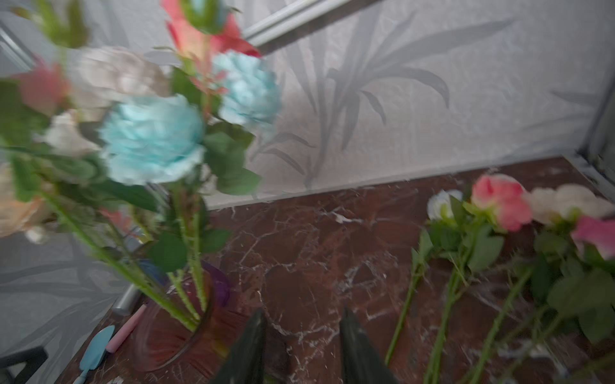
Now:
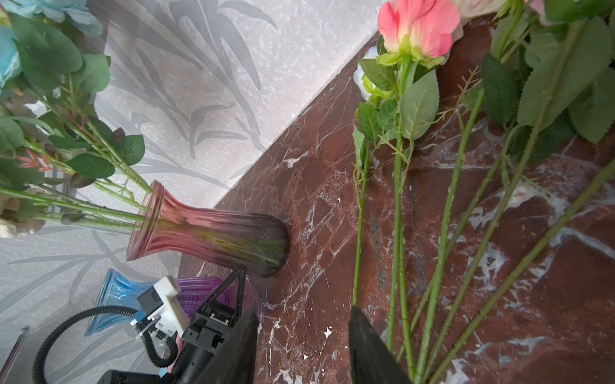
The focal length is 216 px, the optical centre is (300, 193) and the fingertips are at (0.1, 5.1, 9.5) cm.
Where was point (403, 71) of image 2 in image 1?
[478, 222]
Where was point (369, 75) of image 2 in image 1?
[453, 209]
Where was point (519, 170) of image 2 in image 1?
[543, 334]
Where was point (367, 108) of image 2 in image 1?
[438, 227]
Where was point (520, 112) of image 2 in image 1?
[549, 297]
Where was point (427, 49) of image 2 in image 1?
[500, 221]
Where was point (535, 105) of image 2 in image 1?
[562, 299]
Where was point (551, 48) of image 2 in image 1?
[579, 273]
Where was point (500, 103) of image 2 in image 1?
[540, 285]
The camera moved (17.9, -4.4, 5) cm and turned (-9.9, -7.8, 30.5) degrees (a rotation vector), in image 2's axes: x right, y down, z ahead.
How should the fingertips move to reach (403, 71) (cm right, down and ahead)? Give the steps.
In image 1: (478, 222)
Lens distortion: small
Without the rotation = (478, 222) rotated by (9.9, 7.8, -30.5) degrees = (517, 69)
Disparity in x = 517 - 403 = 114 px
Pixels from centre = 517 - 300 = 217 px
Depth = (focal length · move right - pixels from centre · move ahead) / disparity = (216 · 17.9 - 217 · 5) / 114 = (3866.4 - 1085) / 114 = 2781.4 / 114 = 24.4 cm
Right of the camera ≈ 11.8 cm
Down from the camera ≈ -12.8 cm
Offset = (right, down, depth) - fingertips = (11.8, -12.8, 24.4) - (0.1, 5.1, 9.5) = (11.7, -17.9, 14.9) cm
Between the fingers? no
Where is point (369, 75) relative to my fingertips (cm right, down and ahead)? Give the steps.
In image 1: (453, 209)
Lens distortion: small
Without the rotation = (453, 209) rotated by (9.9, 7.8, -30.5) degrees = (482, 72)
Disparity in x = 482 - 369 = 113 px
Pixels from centre = 482 - 300 = 182 px
Depth = (focal length · move right - pixels from centre · move ahead) / disparity = (216 · 17.9 - 182 · 5) / 113 = (3866.4 - 910) / 113 = 2956.4 / 113 = 26.2 cm
Right of the camera ≈ 8.4 cm
Down from the camera ≈ -13.4 cm
Offset = (right, down, depth) - fingertips = (8.4, -13.4, 26.2) - (0.1, 5.1, 9.5) = (8.3, -18.5, 16.7) cm
Between the fingers? no
